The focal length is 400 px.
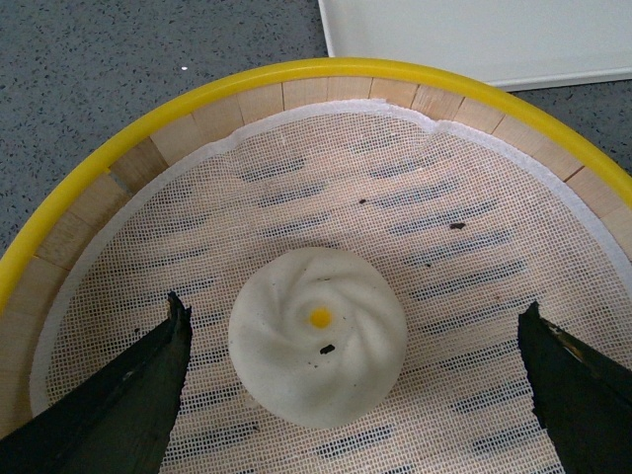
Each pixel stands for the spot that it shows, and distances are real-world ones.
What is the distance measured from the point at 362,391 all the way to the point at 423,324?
4.5 centimetres

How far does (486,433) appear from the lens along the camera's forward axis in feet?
0.43

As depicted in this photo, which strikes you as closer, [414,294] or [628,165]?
[414,294]

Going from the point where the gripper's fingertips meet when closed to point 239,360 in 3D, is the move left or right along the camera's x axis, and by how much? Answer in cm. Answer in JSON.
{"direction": "left", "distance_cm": 3.1}

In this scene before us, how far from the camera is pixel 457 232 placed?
6.32 inches

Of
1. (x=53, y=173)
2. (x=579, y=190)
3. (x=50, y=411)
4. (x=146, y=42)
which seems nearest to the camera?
(x=50, y=411)

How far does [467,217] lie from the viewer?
16.2cm

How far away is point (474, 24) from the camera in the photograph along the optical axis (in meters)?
0.24

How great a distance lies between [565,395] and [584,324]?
0.08 metres

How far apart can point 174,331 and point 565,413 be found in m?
0.09

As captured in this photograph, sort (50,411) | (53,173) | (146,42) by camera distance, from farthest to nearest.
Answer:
1. (146,42)
2. (53,173)
3. (50,411)

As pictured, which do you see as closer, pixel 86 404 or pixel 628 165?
pixel 86 404

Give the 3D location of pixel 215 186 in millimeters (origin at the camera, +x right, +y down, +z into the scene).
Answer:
(-41, -23, 161)

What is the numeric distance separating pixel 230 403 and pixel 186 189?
0.08m

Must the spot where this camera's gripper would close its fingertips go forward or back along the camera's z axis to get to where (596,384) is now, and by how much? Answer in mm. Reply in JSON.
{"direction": "back", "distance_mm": 28}

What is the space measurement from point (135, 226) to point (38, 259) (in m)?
0.04

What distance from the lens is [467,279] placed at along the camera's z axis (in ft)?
0.50

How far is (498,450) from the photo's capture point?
0.13 meters

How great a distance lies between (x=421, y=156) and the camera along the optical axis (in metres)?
0.17

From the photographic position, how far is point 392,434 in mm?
132

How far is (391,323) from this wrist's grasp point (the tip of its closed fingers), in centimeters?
2.5

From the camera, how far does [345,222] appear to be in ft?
0.53

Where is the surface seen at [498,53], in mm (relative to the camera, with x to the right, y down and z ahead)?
(106, -110, 228)

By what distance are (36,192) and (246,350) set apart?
6.02 inches

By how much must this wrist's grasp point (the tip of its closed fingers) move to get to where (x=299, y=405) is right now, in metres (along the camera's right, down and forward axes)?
(-0.013, 0.024, 0.009)

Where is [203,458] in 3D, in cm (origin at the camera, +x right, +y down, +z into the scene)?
(-3.6, 7.0, 12.7)

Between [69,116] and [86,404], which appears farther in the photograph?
[69,116]
